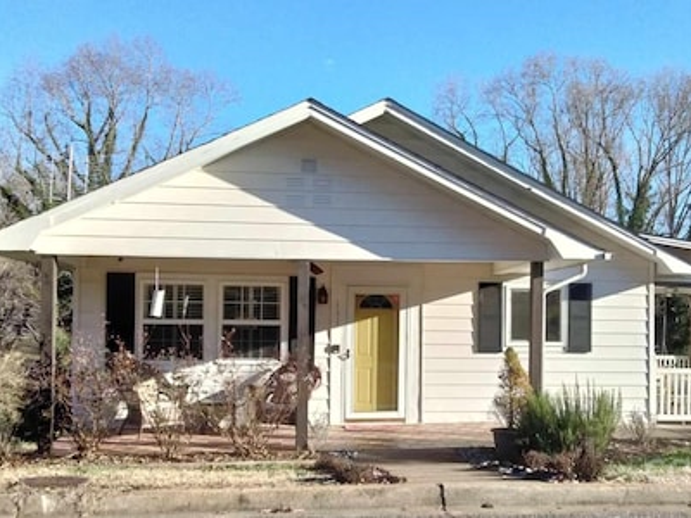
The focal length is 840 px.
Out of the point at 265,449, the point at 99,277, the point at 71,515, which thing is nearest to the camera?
the point at 71,515

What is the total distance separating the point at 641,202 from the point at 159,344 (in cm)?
3083

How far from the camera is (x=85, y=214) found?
29.2ft

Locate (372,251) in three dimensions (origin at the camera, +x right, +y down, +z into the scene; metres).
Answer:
(0.30, -0.09, 9.16)

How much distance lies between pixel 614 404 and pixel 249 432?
3.76 m

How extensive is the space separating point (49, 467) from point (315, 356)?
4.35 metres

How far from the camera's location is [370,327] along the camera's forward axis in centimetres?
1203

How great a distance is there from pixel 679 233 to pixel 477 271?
31.2 m

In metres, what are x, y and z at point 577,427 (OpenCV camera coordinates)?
(2.27, 1.64, 8.05)

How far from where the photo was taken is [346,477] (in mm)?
7577

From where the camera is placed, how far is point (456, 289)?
12002 millimetres

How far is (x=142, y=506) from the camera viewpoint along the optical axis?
705 cm

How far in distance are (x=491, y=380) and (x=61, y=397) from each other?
5.97 metres

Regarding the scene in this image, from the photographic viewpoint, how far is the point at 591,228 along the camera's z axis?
11.8 meters

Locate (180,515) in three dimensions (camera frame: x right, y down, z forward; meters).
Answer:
(-1.35, 2.11, 7.00)

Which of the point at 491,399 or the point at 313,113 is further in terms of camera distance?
the point at 491,399

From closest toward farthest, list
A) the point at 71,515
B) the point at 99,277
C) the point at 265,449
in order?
the point at 71,515
the point at 265,449
the point at 99,277

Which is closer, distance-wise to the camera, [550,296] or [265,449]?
[265,449]

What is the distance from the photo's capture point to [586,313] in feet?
39.5

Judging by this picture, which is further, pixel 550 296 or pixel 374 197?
pixel 550 296

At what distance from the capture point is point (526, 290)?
12225 mm

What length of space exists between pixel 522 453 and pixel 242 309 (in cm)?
465

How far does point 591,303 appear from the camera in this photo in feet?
39.5
